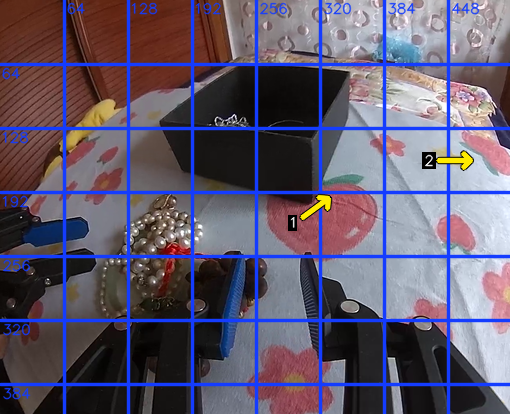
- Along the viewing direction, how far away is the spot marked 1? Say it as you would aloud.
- Seventeen centimetres
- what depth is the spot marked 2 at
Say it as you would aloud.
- Seventeen centimetres
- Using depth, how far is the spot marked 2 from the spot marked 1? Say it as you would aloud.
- Seventeen centimetres
